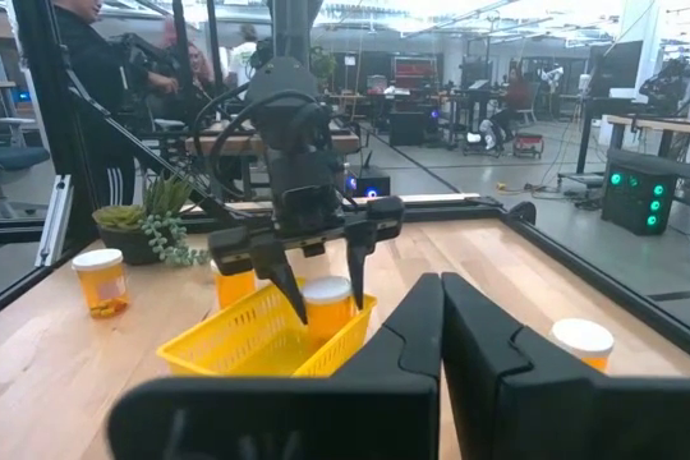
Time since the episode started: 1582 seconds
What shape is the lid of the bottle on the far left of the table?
Round
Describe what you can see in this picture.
A black robot arm holds its gripper over an orange bottle with a white lid at a yellow basket on a wooden table, with more bottles and a potted plant nearby and a busy workshop behind.
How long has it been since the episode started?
It has been 1582 seconds since the episode started.
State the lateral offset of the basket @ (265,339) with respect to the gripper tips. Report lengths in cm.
left: 13.7
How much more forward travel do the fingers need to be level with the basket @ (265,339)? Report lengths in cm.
23.4
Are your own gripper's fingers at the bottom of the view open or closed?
Closed together
